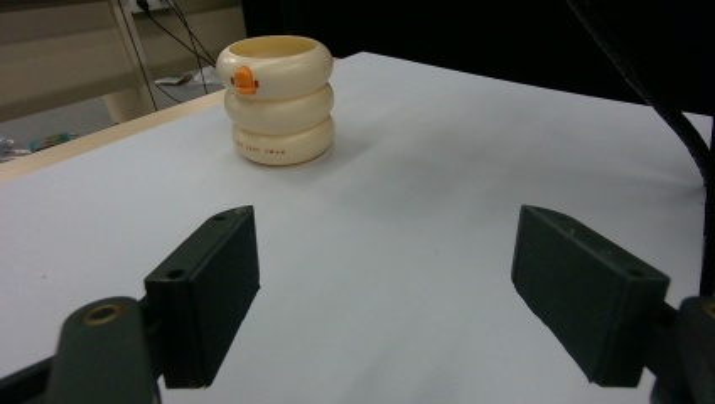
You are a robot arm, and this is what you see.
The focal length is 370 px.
The breadth of the holder at (279, 101) is about 0.10 meters.
The distance from the camera to the holder at (279, 101) comes out to 0.31 meters.
